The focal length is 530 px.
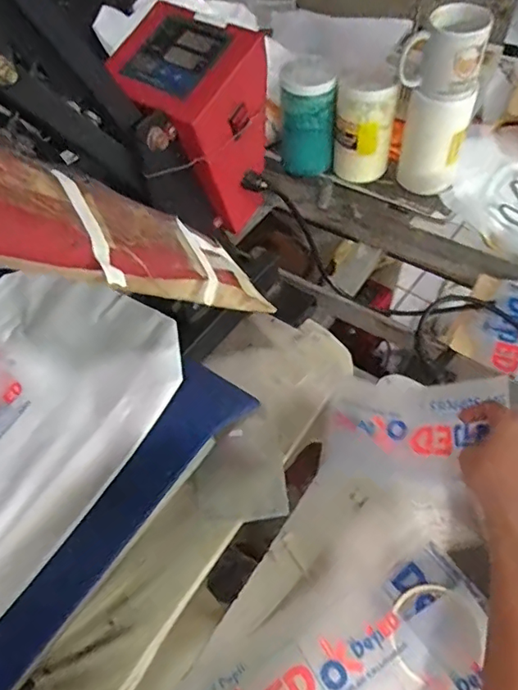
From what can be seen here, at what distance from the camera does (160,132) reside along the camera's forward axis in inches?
18.70

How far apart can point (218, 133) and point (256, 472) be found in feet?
1.24

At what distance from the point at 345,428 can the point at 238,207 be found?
0.29 m

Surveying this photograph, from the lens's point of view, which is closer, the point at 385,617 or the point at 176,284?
the point at 176,284

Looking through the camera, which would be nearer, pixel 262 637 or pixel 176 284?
pixel 176 284

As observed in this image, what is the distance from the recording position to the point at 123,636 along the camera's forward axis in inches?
21.36

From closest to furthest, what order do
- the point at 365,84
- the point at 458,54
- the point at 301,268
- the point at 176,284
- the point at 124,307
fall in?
the point at 176,284, the point at 124,307, the point at 458,54, the point at 365,84, the point at 301,268

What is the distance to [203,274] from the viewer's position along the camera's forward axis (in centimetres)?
36.1

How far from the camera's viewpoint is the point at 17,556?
1.523 ft

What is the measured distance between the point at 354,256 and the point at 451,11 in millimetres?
346

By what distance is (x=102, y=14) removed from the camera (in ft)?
3.35

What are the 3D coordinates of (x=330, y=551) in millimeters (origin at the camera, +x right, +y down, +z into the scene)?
(78, 225, 577)

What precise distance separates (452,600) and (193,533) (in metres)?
0.27

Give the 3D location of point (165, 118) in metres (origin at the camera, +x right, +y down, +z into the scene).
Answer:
(-0.084, -0.203, 0.475)

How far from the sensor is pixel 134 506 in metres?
0.48

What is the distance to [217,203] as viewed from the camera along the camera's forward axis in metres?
0.58

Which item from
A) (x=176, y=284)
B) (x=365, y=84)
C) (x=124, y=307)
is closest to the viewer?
(x=176, y=284)

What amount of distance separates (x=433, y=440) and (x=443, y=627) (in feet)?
0.62

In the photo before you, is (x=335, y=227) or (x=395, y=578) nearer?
(x=395, y=578)

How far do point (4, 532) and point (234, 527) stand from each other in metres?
0.24

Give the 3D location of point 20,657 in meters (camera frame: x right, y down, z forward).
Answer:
(-0.196, 0.256, 0.434)

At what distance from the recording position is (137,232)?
0.32 meters

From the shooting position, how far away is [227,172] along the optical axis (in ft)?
1.80
